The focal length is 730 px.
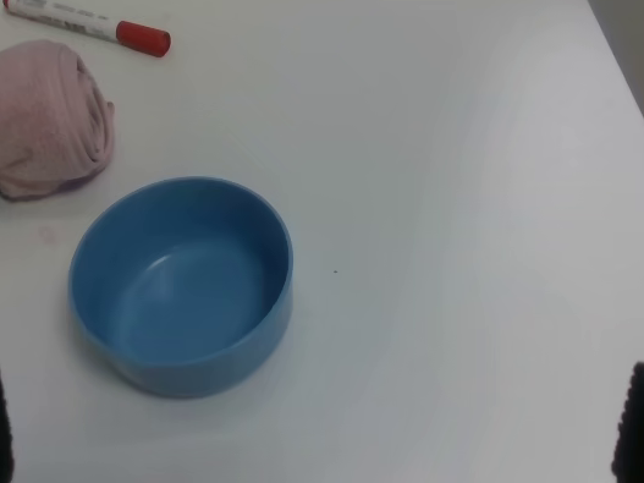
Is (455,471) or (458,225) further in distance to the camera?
(458,225)

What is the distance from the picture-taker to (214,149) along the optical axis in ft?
1.61

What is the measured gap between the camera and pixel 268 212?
0.39 meters

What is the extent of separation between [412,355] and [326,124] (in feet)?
0.59

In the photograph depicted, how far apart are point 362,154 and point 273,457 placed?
8.20 inches

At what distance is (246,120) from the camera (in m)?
0.51

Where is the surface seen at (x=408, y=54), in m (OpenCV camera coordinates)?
(0.063, -0.136, 0.540)

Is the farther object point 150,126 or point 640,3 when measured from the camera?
point 640,3

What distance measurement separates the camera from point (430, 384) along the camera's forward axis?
388mm

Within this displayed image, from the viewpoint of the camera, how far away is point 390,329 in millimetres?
408

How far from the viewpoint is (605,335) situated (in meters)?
0.40

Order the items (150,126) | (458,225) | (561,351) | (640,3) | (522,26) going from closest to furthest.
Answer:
(561,351) < (458,225) < (150,126) < (522,26) < (640,3)

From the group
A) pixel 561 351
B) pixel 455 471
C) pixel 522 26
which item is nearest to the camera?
pixel 455 471

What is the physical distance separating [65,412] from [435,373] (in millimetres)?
195

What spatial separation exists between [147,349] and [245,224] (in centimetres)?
8.7

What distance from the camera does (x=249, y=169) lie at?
479 mm

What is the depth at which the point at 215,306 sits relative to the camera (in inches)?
16.23

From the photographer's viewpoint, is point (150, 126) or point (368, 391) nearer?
point (368, 391)

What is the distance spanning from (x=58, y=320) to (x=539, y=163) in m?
0.31

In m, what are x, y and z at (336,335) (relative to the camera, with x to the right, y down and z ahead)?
(0.008, 0.052, 0.406)

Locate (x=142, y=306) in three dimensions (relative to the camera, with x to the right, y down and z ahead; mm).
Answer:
(-101, 36, 412)

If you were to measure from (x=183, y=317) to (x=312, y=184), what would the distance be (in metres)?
0.12

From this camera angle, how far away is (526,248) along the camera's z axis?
437mm
